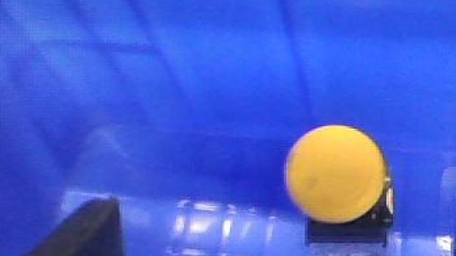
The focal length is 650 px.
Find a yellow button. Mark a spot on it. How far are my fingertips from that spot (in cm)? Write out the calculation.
Where the fingertips would meet: at (292, 239), depth: about 11.7 cm
Yellow button: at (337, 170), depth: about 24.6 cm
Ahead = object depth - fingertip depth = 24.6 - 11.7 = 12.9 cm
Right of the fingertips: about 2.0 cm
Down from the fingertips: about 0.9 cm
Straight-line distance = sqrt(ahead^2 + right^2 + down^2) = sqrt(12.9^2 + 2.0^2 + 0.9^2) = 13.1 cm
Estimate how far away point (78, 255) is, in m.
0.094
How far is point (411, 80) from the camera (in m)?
0.274
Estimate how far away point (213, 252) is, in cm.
31.9
